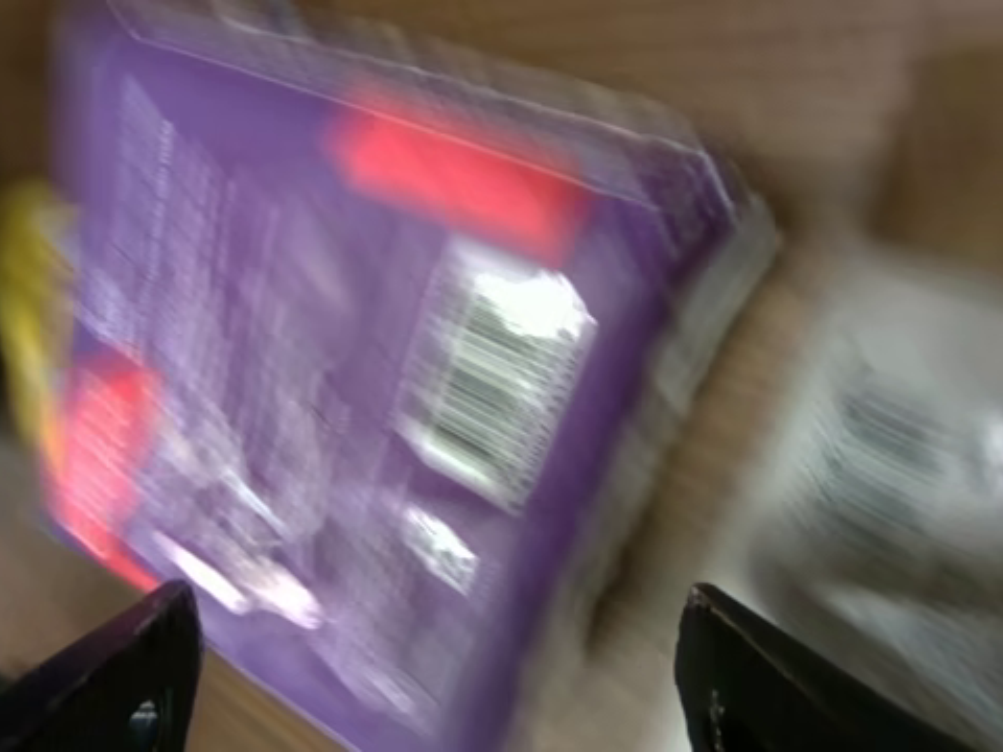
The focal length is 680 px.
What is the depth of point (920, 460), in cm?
11.2
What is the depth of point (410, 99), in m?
0.099
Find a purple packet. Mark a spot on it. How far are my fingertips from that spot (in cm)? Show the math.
Where the fingertips would meet: pixel (433, 621), depth ~ 9.5 cm
Purple packet: pixel (395, 249), depth ~ 10.1 cm
Ahead = object depth - fingertip depth = 10.1 - 9.5 = 0.6 cm
Right of the fingertips ~ -0.6 cm
Down from the fingertips ~ -5.3 cm
Total distance = sqrt(ahead**2 + right**2 + down**2) = sqrt(0.6**2 + (-0.6)**2 + (-5.3)**2) = 5.4 cm
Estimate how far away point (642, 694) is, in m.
0.152
